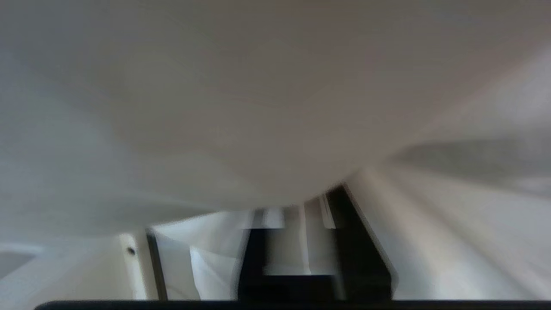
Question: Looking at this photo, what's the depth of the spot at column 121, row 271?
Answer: About 308 mm

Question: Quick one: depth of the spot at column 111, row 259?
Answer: About 303 mm

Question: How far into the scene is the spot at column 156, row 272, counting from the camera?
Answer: About 324 mm

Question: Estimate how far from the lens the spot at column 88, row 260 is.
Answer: About 282 mm

